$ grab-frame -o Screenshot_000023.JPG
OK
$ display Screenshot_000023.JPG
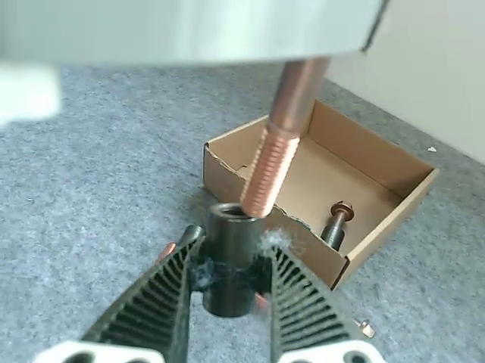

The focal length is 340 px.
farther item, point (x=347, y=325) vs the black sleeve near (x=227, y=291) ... black sleeve near (x=227, y=291)
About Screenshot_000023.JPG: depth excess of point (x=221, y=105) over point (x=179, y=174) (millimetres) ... 106
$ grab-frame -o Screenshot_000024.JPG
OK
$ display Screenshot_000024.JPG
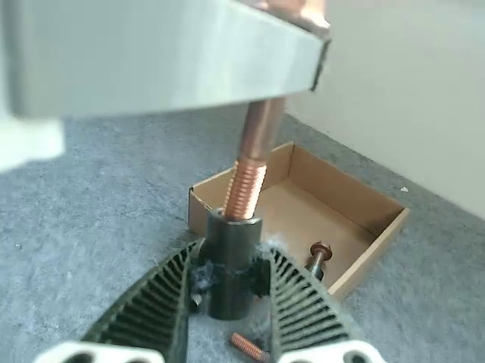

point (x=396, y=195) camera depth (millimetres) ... 439
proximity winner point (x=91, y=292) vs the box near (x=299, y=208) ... point (x=91, y=292)
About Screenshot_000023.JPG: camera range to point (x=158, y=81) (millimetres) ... 466
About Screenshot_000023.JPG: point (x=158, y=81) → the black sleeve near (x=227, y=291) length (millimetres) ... 414
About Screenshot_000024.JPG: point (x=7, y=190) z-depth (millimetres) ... 348
